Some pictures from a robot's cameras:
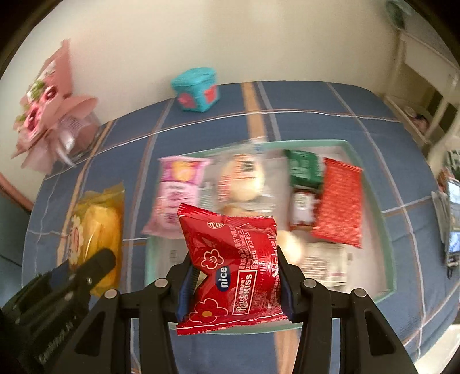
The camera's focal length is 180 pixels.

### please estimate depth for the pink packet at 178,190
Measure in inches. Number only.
7.0

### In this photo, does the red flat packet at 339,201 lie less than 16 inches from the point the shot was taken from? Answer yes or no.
yes

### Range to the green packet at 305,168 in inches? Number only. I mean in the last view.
8.0

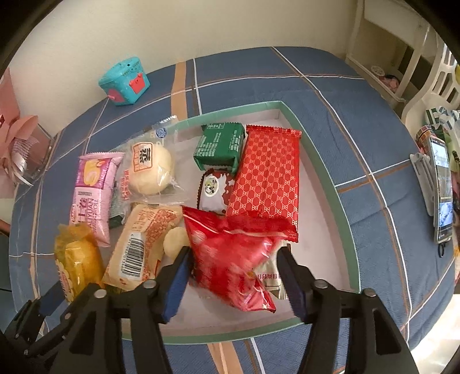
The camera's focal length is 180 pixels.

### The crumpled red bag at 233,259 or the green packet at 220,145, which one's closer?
crumpled red bag

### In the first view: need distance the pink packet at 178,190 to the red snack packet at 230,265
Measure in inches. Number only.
4.6

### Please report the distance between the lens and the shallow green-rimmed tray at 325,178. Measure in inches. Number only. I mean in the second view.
6.1

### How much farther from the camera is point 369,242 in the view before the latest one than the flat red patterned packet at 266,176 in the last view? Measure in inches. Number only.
1.3

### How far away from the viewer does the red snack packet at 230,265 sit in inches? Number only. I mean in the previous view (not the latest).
3.3

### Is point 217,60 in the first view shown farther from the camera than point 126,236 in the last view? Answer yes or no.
yes

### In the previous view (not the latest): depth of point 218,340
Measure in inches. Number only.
6.2

